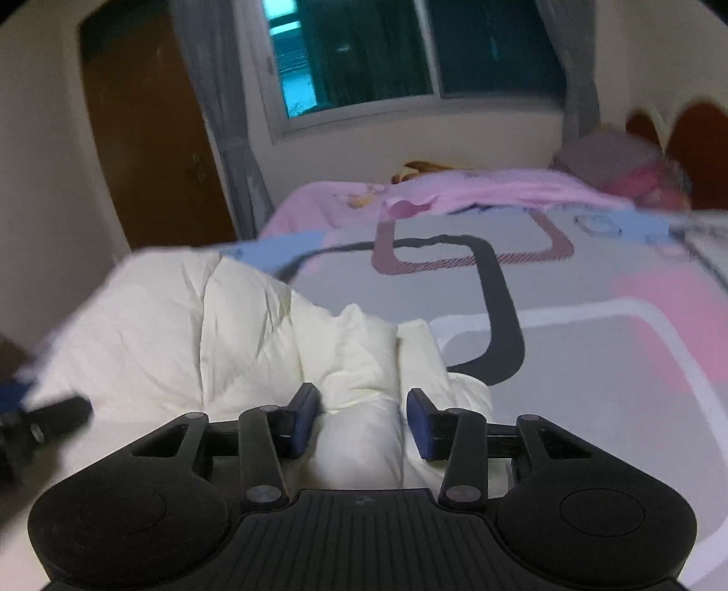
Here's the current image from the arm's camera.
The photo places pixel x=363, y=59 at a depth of 1.35 meters.
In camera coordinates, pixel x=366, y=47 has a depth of 1.31 meters.
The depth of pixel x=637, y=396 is 0.13 meters.
